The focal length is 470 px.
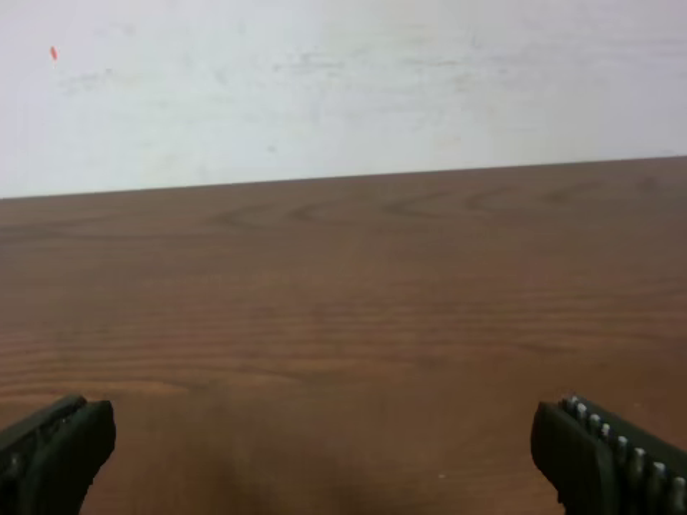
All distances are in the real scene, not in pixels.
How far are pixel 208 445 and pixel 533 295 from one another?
288 mm

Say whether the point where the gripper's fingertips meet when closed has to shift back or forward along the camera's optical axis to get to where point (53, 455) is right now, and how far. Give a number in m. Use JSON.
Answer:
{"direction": "back", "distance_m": 0.024}

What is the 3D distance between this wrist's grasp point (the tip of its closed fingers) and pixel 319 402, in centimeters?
21.9

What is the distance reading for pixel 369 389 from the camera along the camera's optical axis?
31.5cm

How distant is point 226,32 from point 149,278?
29.0cm

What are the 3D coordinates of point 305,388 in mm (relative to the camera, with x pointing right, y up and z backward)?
(-26, -89, -315)

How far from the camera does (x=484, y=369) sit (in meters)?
0.332

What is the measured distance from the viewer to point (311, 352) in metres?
0.345

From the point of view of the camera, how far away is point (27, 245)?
0.471 m

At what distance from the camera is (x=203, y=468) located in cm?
26.3

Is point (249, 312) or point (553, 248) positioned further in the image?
point (553, 248)

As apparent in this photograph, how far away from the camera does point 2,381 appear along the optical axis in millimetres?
315

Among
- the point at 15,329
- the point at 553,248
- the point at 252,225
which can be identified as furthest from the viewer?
the point at 252,225

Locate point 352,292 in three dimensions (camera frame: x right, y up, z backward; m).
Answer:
(0.008, -0.031, -0.408)

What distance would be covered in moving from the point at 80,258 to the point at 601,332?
0.472m

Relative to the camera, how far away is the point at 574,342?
1.167 feet

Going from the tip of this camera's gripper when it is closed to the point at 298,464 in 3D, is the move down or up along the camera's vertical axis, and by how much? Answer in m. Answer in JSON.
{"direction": "down", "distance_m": 0.086}

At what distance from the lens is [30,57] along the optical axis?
1.617 ft

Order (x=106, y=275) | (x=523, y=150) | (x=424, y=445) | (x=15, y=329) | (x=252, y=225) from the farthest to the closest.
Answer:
(x=523, y=150) → (x=252, y=225) → (x=106, y=275) → (x=15, y=329) → (x=424, y=445)

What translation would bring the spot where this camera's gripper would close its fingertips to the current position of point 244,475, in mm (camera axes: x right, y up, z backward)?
(-52, -90, -166)

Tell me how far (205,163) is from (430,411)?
16.74 inches

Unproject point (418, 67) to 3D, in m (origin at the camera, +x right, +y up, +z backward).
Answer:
(0.091, 0.231, -0.568)

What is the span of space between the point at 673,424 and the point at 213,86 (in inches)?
20.87

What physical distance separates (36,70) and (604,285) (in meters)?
0.623

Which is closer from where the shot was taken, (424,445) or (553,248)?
(424,445)

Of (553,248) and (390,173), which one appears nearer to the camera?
(553,248)

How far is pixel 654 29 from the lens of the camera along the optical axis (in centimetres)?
59.1
